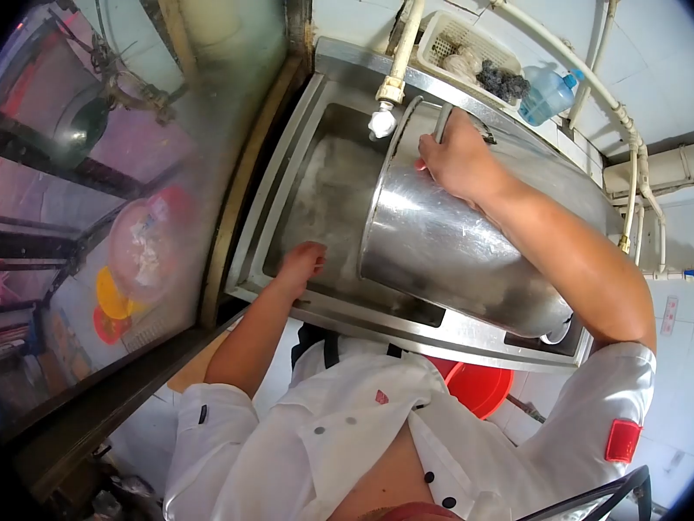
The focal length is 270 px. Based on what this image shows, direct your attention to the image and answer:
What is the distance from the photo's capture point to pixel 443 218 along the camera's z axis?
351 mm

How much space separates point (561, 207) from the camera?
0.182 m

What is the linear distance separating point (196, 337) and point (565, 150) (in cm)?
121.4

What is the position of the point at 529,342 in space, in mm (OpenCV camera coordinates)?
(669, 313, 780)

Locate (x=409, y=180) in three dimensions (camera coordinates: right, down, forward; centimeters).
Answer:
(8.7, -11.0, 35.2)

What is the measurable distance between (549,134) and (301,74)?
0.837 meters

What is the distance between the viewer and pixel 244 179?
57.5 cm

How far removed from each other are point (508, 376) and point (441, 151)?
57.03 inches

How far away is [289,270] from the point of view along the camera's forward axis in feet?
1.642

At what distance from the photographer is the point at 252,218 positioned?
2.007 ft

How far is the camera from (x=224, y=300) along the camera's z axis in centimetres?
61.8

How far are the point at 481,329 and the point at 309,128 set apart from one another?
76.1 centimetres

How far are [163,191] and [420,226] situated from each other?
3.183 feet

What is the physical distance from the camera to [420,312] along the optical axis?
0.874 metres

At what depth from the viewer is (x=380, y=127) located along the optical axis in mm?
352

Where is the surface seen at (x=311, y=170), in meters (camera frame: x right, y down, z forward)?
(-0.115, -0.285, 0.805)

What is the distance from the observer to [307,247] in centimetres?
54.0
